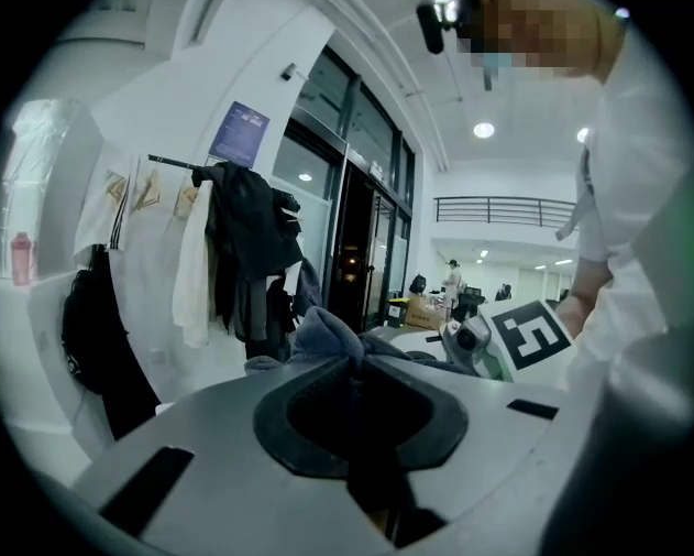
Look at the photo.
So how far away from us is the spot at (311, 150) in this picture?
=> About 5.5 feet
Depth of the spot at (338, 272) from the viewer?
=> About 7.1 feet
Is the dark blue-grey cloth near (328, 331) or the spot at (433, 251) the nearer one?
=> The dark blue-grey cloth near (328, 331)
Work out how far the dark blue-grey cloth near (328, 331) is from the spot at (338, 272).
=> About 6.7 feet
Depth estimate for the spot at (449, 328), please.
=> About 0.5 feet
